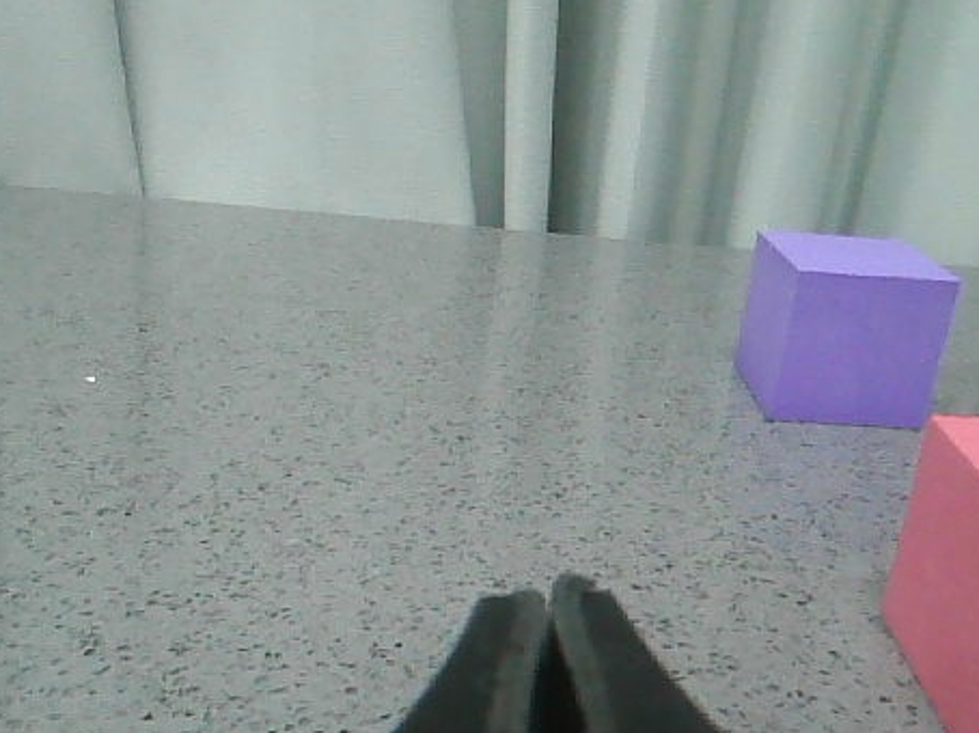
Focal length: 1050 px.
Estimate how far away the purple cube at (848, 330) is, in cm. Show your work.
Actual span ≈ 8.0 cm
Endpoints: (743, 322), (945, 338)
Span in pixels = sqrt((945 - 743)^2 + (338 - 322)^2) = 203 px
Distance = focal length * actual span / span in pixels = 1050 * 8.0 / 203 = 41.4 cm
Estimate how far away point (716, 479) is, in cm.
35.2
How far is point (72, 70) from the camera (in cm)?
59.4
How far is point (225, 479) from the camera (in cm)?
32.2
